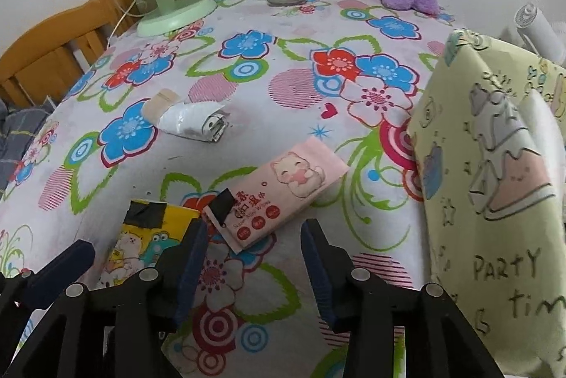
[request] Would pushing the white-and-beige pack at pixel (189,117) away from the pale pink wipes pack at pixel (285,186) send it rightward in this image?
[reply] No.
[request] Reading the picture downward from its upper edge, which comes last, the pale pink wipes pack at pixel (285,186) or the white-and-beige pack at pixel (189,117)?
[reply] The pale pink wipes pack.
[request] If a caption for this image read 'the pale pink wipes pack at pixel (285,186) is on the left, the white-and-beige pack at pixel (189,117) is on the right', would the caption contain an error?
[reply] Yes.
